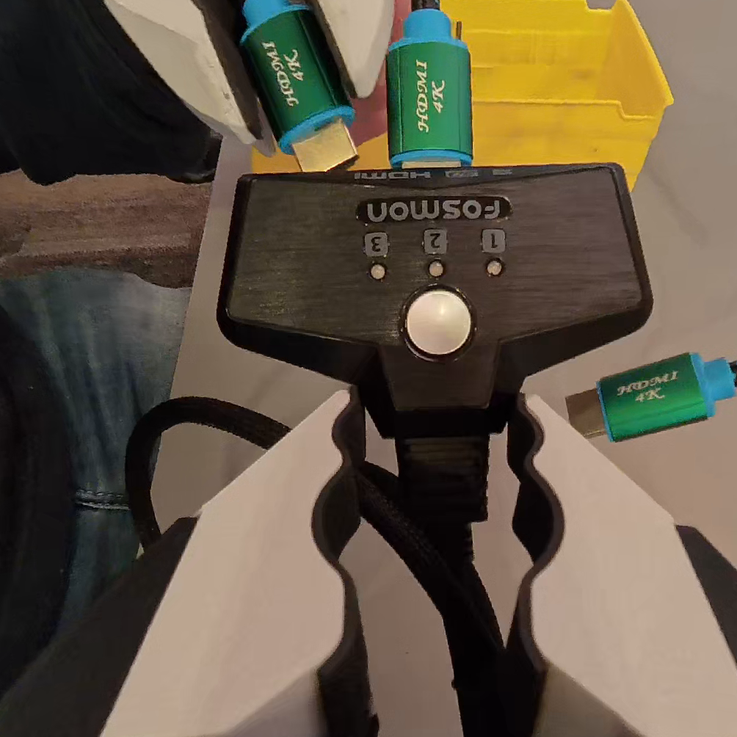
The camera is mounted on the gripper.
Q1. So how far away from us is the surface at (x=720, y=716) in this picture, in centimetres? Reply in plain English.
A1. Seen from the camera, the surface at (x=720, y=716) lies at a depth of 5.6 cm.

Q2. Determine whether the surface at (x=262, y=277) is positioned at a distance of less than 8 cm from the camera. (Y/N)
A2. N.

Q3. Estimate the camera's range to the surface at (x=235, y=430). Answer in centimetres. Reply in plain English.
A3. Looking through the camera, the surface at (x=235, y=430) is about 16.2 cm away.

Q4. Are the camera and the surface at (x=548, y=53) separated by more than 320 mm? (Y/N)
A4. Y.

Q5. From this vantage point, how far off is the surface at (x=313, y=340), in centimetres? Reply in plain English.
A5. Measured from the camera, the surface at (x=313, y=340) is 13.7 cm away.

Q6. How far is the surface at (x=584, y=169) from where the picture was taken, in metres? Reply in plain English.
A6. From the viewpoint of this photo, the surface at (x=584, y=169) is 0.142 m away.

